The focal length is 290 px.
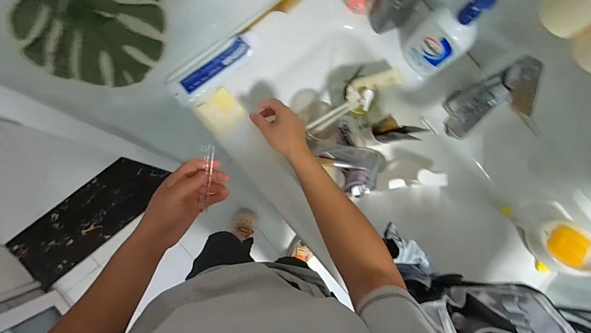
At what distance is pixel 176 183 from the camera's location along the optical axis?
0.371 m

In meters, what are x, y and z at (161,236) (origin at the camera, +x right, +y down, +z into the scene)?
(-0.165, 0.086, 0.354)

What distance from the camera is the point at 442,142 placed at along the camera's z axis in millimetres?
664

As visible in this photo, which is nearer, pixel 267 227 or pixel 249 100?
pixel 249 100

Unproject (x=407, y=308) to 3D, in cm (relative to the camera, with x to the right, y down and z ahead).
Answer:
(11.6, 14.7, 29.2)

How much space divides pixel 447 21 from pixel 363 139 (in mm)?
285

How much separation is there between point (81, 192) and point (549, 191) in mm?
1592

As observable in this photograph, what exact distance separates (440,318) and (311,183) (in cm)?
31.7

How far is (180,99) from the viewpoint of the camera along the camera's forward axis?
1.732 ft

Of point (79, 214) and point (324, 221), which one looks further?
point (79, 214)

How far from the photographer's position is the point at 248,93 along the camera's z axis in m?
0.554

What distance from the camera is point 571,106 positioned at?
458mm

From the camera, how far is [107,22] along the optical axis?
332 mm

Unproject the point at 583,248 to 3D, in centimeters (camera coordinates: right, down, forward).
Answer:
(54.2, 15.4, 52.8)

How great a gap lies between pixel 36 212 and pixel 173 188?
1.364 m

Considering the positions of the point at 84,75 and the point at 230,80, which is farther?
the point at 230,80

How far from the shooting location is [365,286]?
345 millimetres

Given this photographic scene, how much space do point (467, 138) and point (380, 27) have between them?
0.986ft

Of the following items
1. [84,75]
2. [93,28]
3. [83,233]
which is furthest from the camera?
[83,233]

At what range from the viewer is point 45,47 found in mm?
296

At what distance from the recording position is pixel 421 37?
1.814 feet

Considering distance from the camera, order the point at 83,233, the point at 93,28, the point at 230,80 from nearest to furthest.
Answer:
the point at 93,28
the point at 230,80
the point at 83,233

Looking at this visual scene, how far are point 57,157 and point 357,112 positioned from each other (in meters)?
1.369
